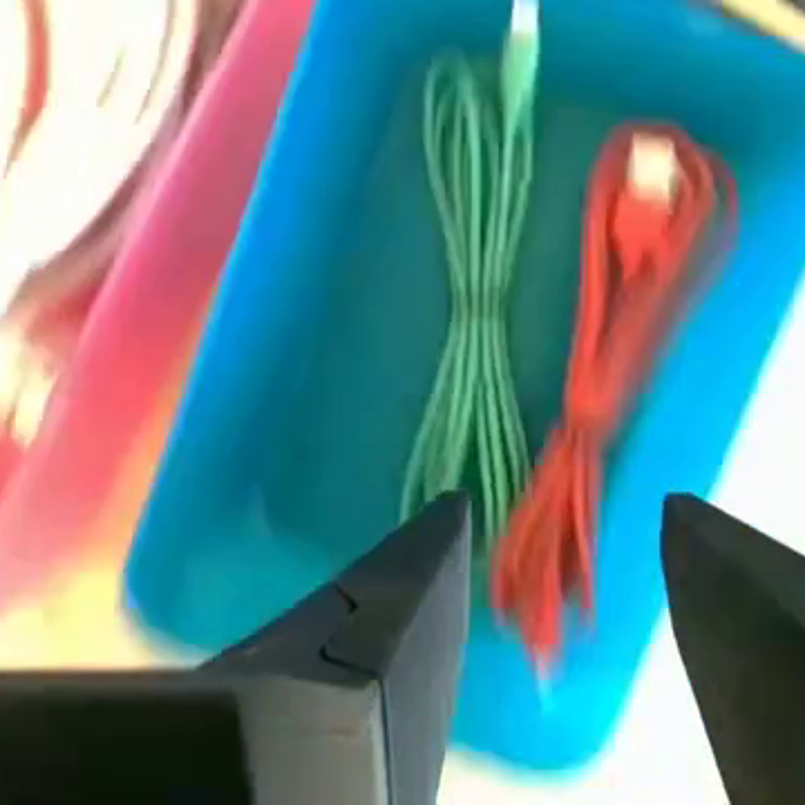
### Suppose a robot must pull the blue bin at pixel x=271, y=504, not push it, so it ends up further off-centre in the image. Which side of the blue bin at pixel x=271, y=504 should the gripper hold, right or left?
left

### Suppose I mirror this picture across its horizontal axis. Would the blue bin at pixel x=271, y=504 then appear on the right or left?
left

